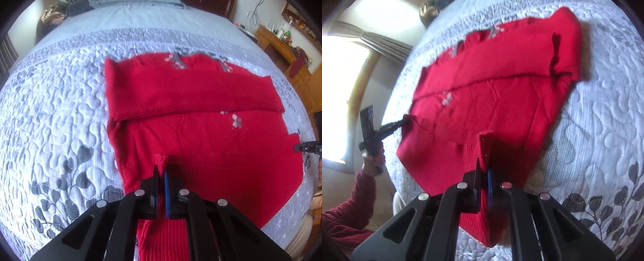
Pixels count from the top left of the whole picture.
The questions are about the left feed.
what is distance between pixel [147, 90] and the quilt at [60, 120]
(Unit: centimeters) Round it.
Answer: 16 centimeters
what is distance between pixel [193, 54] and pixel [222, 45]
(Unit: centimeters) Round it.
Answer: 26 centimeters
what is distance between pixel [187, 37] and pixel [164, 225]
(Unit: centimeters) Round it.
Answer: 54 centimeters
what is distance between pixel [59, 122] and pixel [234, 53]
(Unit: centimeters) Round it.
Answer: 61 centimeters
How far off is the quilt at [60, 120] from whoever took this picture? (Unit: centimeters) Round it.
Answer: 15 centimeters
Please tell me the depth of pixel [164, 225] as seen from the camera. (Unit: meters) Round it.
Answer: 0.11 meters
